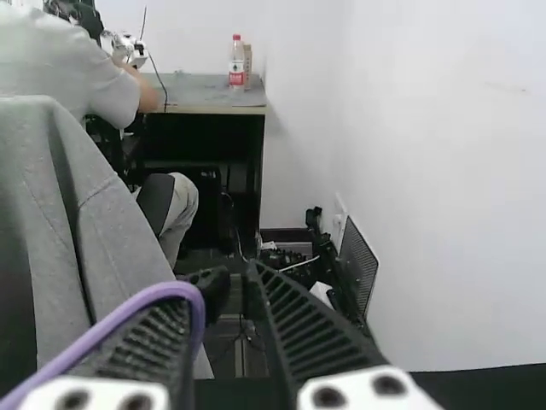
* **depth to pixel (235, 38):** 1.39 meters.
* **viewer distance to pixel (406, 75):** 0.77 meters.
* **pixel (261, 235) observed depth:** 1.63 meters.
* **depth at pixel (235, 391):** 0.34 meters.
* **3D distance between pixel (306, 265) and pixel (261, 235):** 0.41 meters.
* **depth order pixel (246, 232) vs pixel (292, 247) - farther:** Pixel (246, 232).
